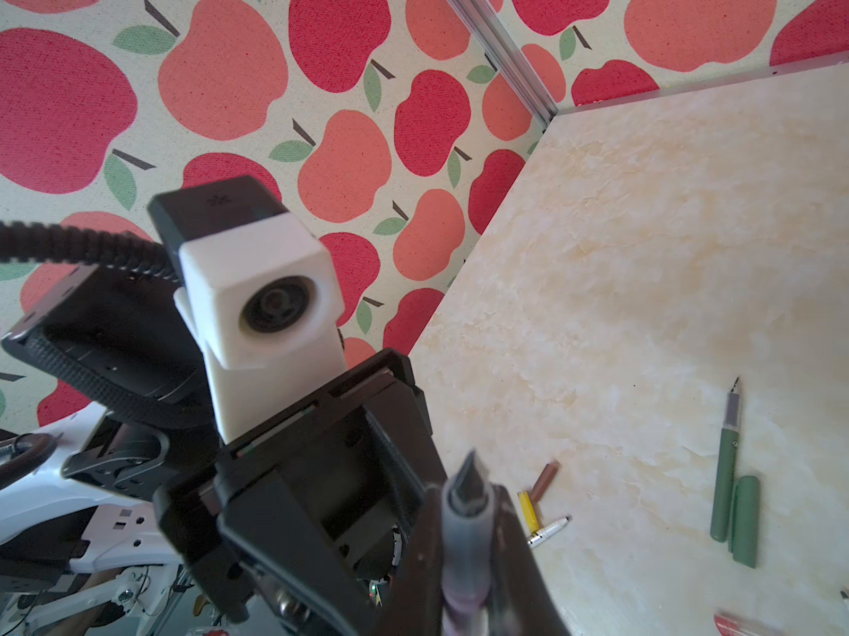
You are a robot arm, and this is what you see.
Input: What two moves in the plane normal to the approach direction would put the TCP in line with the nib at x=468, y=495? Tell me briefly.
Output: The offset is 0 centimeters right and 3 centimeters up.
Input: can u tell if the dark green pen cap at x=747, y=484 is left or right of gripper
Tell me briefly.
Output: The dark green pen cap? right.
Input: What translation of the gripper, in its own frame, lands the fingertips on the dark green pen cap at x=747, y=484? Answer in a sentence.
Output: It's 22 centimeters right, 15 centimeters down and 12 centimeters forward in the gripper's frame.
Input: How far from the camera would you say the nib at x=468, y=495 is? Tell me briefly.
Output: About 7 centimeters.
